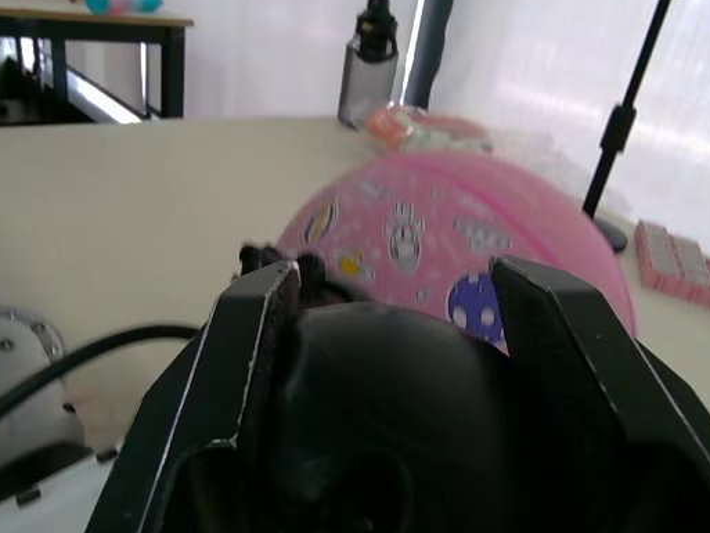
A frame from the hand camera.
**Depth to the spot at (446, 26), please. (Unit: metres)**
approximately 1.043 m

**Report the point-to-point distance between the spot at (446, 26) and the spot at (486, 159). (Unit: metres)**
approximately 0.919 m

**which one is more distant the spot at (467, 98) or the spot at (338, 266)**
the spot at (467, 98)

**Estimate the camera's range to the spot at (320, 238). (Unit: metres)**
approximately 0.217 m

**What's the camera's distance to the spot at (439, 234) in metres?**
approximately 0.200 m

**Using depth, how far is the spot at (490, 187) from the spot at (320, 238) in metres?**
approximately 0.072 m

